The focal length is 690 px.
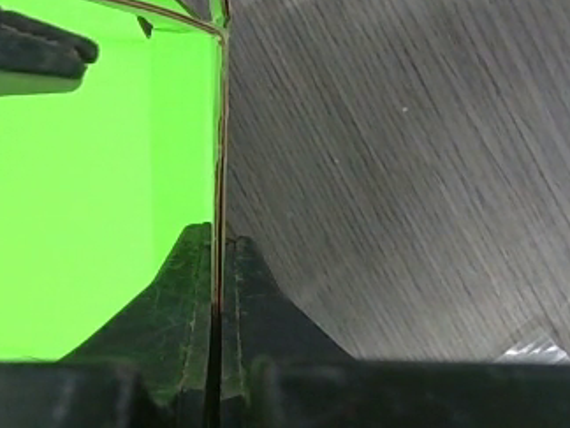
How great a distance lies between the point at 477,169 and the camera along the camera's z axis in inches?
8.12

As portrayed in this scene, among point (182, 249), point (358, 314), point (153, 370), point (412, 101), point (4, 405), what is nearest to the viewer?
point (4, 405)

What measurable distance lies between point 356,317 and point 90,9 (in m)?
0.131

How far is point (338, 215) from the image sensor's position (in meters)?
0.219

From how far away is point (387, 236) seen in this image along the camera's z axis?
0.716ft

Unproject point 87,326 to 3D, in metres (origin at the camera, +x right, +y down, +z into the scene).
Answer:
(-0.071, 0.040, 0.246)

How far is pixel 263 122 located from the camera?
8.48 inches

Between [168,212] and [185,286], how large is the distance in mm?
119

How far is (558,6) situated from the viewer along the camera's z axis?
188 millimetres

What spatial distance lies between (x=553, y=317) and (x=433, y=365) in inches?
7.63

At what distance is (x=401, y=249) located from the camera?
0.218 m

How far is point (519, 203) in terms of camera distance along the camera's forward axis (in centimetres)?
20.7

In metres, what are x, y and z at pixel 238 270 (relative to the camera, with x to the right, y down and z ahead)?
(-0.008, 0.009, 0.116)

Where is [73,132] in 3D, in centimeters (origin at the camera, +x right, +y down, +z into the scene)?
(-7.1, -2.7, 22.5)

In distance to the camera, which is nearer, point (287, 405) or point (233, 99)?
point (287, 405)

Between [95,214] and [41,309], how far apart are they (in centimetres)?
4.6

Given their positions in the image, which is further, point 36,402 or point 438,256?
point 438,256

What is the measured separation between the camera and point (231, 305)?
0.331 feet

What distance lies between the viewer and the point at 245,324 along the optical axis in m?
0.093

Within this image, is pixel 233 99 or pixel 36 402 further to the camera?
pixel 233 99

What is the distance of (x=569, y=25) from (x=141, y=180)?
13.5cm

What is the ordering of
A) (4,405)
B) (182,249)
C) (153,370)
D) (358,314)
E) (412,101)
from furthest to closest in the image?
(358,314), (412,101), (182,249), (153,370), (4,405)

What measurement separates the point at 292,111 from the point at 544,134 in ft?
0.238
